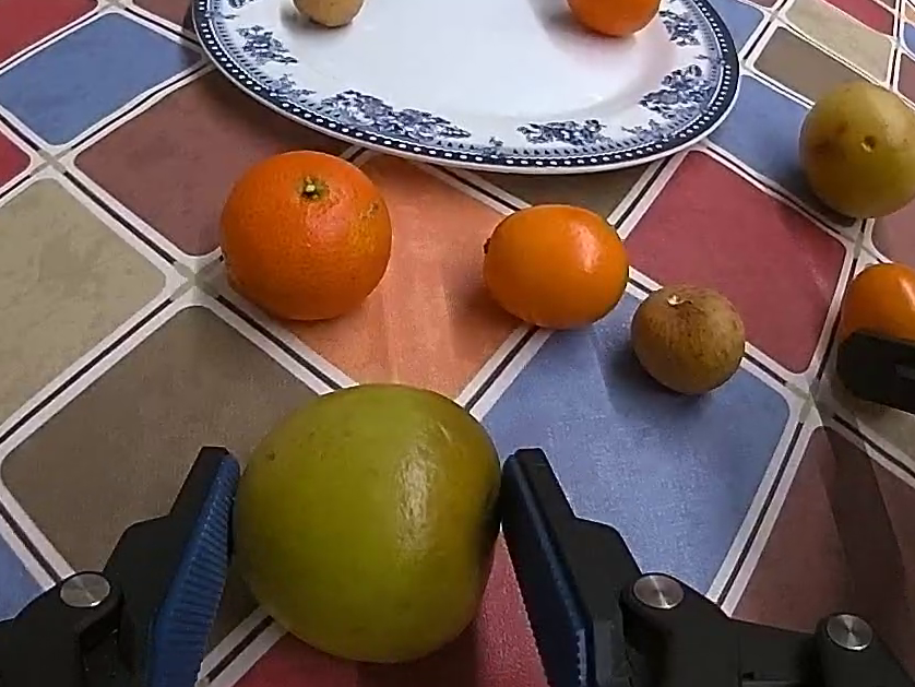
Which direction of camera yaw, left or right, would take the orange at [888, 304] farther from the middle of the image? left
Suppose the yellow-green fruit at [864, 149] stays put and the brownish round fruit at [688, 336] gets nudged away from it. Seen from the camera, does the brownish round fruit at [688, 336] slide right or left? left
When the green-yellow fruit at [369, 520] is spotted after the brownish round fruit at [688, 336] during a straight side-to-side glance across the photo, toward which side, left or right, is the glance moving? left
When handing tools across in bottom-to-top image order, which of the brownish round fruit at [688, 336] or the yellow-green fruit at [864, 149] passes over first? the brownish round fruit
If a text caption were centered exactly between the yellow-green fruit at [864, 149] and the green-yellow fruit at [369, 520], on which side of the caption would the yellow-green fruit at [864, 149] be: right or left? right
